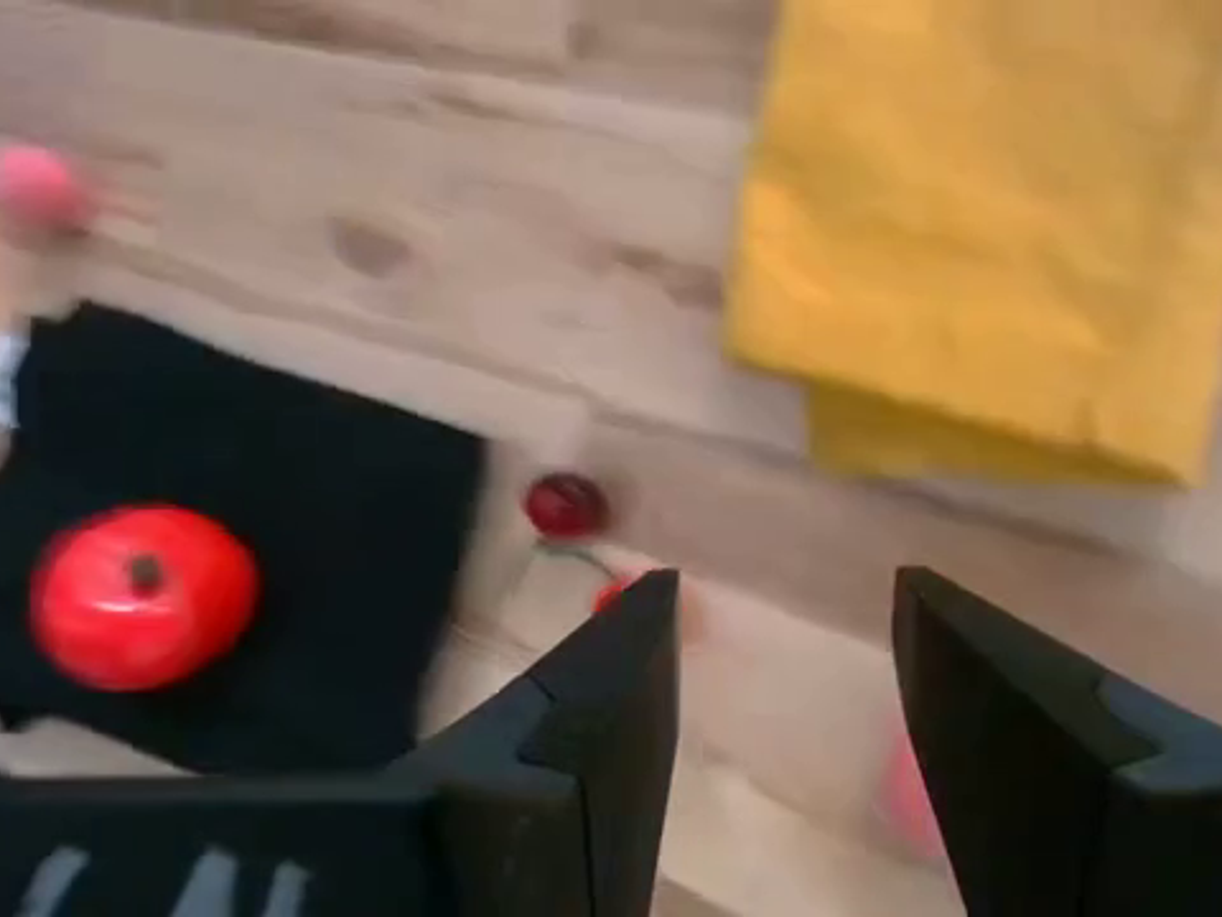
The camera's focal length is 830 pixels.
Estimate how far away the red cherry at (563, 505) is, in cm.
23.3
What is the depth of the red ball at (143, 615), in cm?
26.1
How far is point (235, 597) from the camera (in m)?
0.270
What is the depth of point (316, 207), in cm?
29.4
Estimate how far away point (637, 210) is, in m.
0.252
